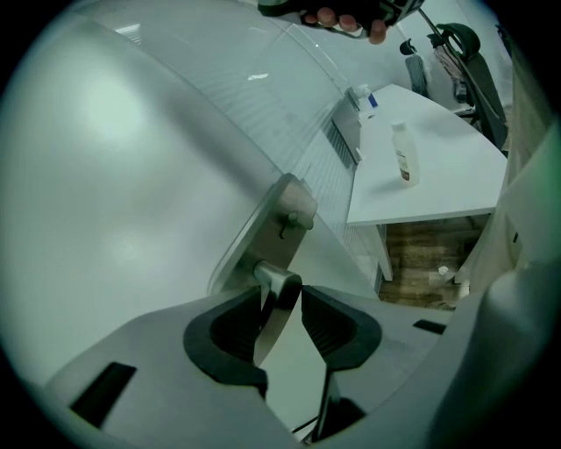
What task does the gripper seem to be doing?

Turning a door handle

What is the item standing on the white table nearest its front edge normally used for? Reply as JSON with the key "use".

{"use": "holding liquid"}

Could you check if the spot at (380, 284) is closer to the camera than 30cm? Yes or no?

no

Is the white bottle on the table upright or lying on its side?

Upright

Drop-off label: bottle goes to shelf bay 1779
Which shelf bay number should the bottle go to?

1779

